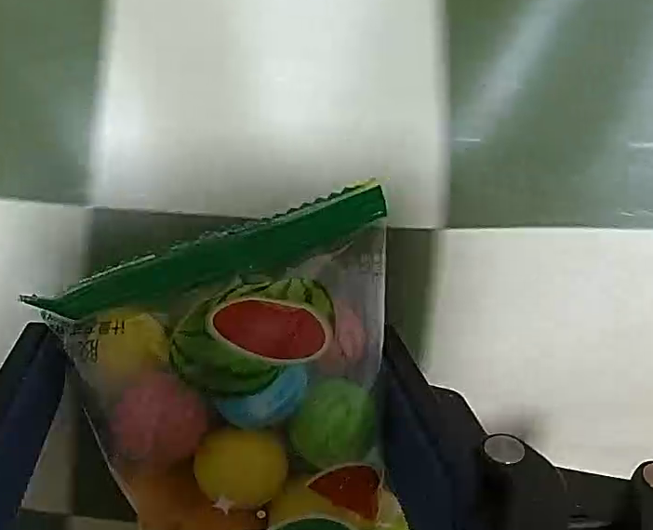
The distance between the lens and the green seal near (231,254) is 9.3cm.
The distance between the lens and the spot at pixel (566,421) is 11.7cm.
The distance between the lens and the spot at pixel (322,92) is 12.1cm.
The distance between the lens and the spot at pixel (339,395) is 9.7cm.
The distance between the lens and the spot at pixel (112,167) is 12.2cm.
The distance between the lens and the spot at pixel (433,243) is 11.9cm.
